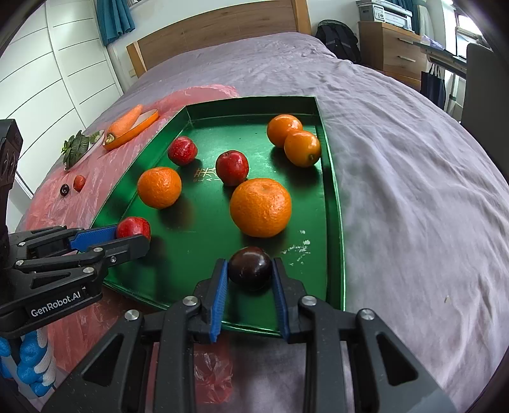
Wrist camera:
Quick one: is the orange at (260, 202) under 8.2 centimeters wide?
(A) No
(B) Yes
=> (B)
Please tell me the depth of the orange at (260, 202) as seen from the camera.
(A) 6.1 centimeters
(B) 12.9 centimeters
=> (B)
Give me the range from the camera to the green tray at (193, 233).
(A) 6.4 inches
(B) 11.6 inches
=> (A)
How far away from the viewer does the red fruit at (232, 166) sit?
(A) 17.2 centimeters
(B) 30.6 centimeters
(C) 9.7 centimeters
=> (A)
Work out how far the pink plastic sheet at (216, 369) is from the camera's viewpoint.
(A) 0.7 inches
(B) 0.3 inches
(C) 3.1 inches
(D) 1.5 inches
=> (C)
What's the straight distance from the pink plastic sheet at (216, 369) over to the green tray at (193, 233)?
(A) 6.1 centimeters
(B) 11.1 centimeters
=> (B)
